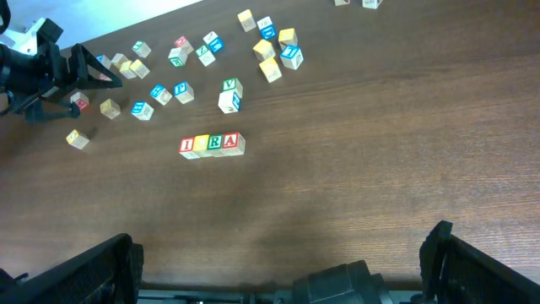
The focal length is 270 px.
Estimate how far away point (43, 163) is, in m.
0.695
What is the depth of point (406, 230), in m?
0.358
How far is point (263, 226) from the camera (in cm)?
42.6
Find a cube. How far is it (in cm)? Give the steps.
Position in the image: (184, 94)
Edges: (179, 83), (188, 101)
Span in the image = sqrt((188 - 179)^2 + (101 - 83)^2) = 20 px
Physical span ≈ 4.3 cm
Distance = focal length * physical span / span in the image = 270 * 4.3 / 20 = 58.0 cm
